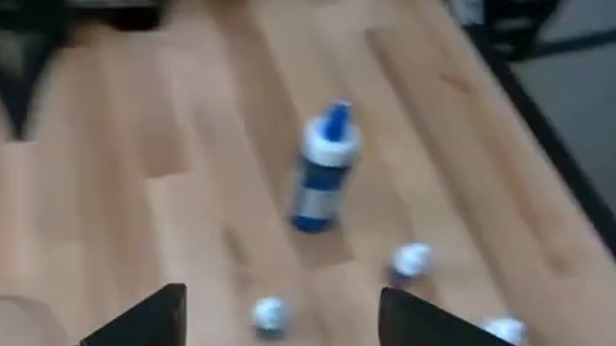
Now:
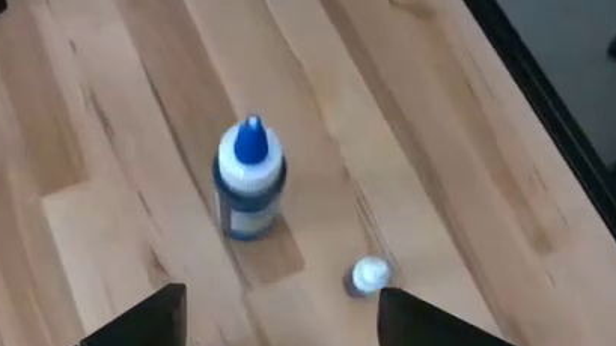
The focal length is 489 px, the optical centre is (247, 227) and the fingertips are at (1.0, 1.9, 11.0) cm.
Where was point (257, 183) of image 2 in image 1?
[335, 158]
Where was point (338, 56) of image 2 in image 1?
[394, 109]
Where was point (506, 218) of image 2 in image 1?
[529, 245]
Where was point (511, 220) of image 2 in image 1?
[533, 247]
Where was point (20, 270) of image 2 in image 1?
[122, 231]
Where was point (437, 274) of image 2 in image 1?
[464, 280]
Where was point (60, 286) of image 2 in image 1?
[151, 251]
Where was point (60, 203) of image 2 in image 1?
[162, 186]
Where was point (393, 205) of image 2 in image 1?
[432, 223]
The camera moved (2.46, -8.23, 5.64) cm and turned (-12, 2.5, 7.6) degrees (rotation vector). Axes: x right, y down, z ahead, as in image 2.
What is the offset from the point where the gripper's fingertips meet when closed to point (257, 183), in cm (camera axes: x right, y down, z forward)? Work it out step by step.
Same point in image 1: (335, 158)
Lens distortion: small
With the camera's turn undone = (335, 158) rotated by (12, -2.5, -7.6) degrees = (300, 39)
Disparity in y = 39 - 183 = -144 px
Pixels from centre = 39 - 227 = -188 px
Depth = (focal length * move down - pixels from centre * move ahead) / disparity = (489 * (-8.23) - (-188) * 5.64) / (-144) = (-4024.47 - (-1060.32)) / (-144) = -2964.15 / (-144) = 20.6 cm
Right of the camera = (x - centre x) * depth / focal length = (257 - 247) * 20.6 / 489 = 0.4 cm
Down from the camera = (y - centre y) * depth / focal length = (183 - 227) * 20.6 / 489 = -1.9 cm
Offset = (right, down, depth) - fingertips = (0.4, -1.9, 20.6) - (1.0, 1.9, 11.0) = (-0.6, -3.8, 9.6) cm
Between the fingers? no
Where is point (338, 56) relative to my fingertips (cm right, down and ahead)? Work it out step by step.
Same point in image 1: (394, 109)
Lens distortion: small
With the camera's turn undone = (394, 109) rotated by (12, -2.5, -7.6) degrees = (357, -23)
Disparity in y = -23 - 56 = -79 px
Pixels from centre = -23 - 227 = -250 px
Depth = (focal length * move down - pixels from centre * move ahead) / disparity = (489 * (-8.23) - (-250) * 5.64) / (-79) = (-4024.47 - (-1410)) / (-79) = -2614.47 / (-79) = 33.1 cm
Right of the camera = (x - centre x) * depth / focal length = (338 - 247) * 33.1 / 489 = 6.2 cm
Down from the camera = (y - centre y) * depth / focal length = (56 - 227) * 33.1 / 489 = -11.6 cm
Offset = (right, down, depth) - fingertips = (6.2, -11.6, 33.1) - (1.0, 1.9, 11.0) = (5.2, -13.5, 22.1) cm
Between the fingers? no
